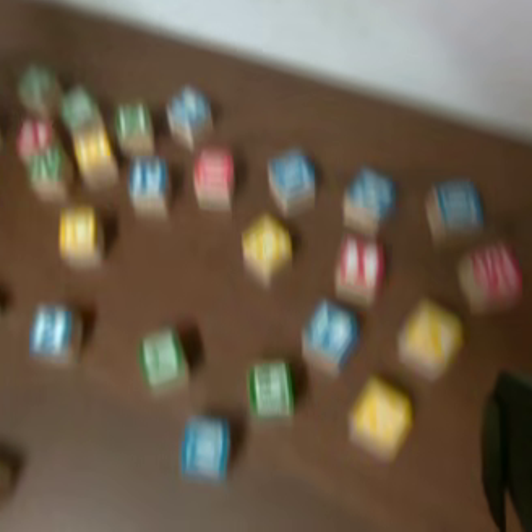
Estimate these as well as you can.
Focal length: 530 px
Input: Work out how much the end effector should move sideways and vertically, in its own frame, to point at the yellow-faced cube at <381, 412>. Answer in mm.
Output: Shift 120 mm right and 188 mm down.
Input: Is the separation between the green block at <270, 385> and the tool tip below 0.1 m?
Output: no
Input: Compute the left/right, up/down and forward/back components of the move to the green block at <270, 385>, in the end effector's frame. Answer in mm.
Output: Go 45 mm right, 182 mm down and 229 mm forward.
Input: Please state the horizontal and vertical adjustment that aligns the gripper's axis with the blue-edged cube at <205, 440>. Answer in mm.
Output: Go 2 mm left and 209 mm down.
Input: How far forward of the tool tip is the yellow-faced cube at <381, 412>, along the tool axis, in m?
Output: Close to 0.207 m.
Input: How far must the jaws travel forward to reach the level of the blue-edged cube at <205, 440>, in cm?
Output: Approx. 20.3 cm.
